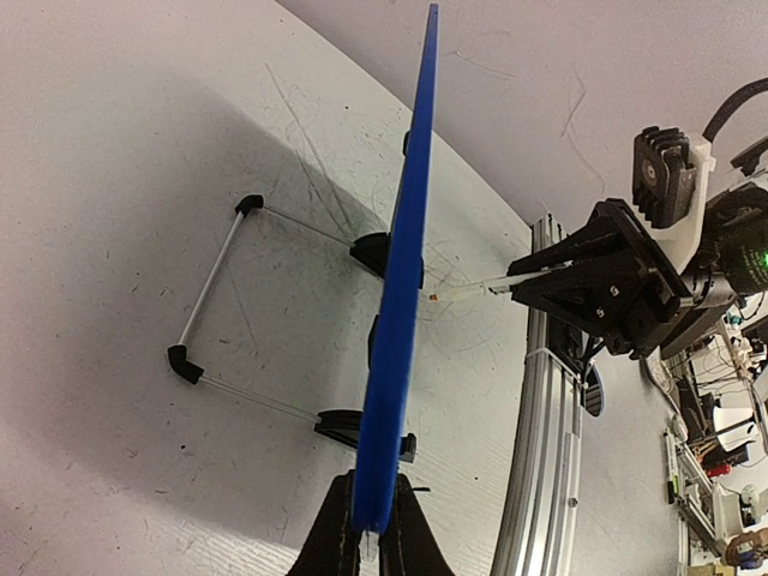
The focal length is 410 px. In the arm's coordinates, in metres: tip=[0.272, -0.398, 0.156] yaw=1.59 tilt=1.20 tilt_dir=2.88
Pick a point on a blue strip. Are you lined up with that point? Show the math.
Blue strip: at (388, 378)
Where the gripper would land if lowered straight down: (216, 511)
Offset right in the image ~ -0.027 m (as if seen from straight overhead; perspective puts the point's pixel right of the landing spot)
Offset up in the image ~ 0.009 m
Image right, in the arm's axes = (cos(yaw), sin(yaw)) = (cos(1.59), sin(1.59)) = (-0.019, 1.000)
Image up, in the arm's axes = (-sin(yaw), cos(yaw)) = (-1.000, -0.019)
Move = offset right * image right + offset up * image up = -0.027 * (-0.019, 1.000) + 0.009 * (-1.000, -0.019) = (-0.008, -0.027) m
Goal = tip + move = (0.272, -0.398) + (-0.008, -0.027) = (0.264, -0.425) m
Length of the move = sqrt((-0.008)**2 + (-0.027)**2) = 0.028 m
Lined up (within 0.02 m)? 0.028 >= 0.02, so no
